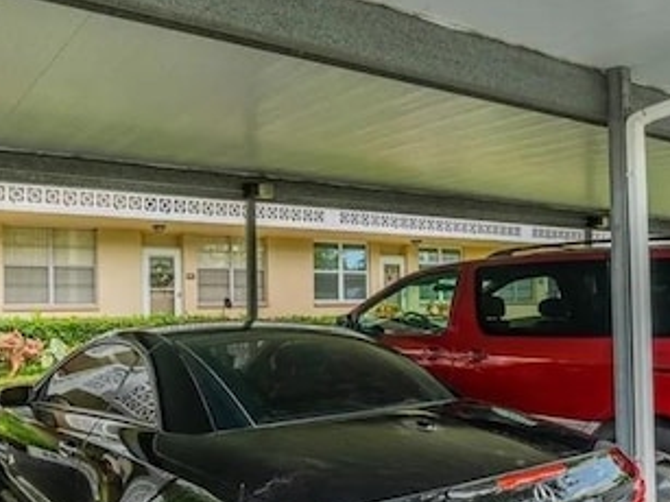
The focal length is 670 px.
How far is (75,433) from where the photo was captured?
314 cm

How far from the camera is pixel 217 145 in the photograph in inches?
243

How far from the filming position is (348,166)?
24.1 ft

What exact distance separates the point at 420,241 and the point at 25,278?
1010 centimetres

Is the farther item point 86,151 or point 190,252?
point 190,252

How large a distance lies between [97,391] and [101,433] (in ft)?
1.59

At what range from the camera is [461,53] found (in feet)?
12.8

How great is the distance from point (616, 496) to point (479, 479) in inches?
26.6

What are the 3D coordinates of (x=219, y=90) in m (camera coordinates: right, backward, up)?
(-0.83, -4.72, 1.12)

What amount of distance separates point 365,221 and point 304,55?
12.7 meters

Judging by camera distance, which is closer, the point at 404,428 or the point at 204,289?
the point at 404,428

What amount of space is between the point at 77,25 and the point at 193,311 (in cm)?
1154

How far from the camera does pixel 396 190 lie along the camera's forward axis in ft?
28.7

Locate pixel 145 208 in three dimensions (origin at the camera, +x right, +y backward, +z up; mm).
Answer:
(-3700, -12649, 822)

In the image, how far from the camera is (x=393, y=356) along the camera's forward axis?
3531mm

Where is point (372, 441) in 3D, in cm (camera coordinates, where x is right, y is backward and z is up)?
(13, -244, -70)

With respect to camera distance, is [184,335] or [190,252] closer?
[184,335]

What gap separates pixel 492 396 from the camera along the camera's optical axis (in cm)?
518

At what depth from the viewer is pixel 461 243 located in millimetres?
19881

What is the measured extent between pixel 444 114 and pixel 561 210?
5846mm

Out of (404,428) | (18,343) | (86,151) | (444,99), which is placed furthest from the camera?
(18,343)

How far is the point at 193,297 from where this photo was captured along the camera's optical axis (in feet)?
48.2

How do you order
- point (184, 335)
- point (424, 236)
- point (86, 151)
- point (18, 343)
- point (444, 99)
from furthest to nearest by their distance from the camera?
point (424, 236) → point (18, 343) → point (86, 151) → point (444, 99) → point (184, 335)
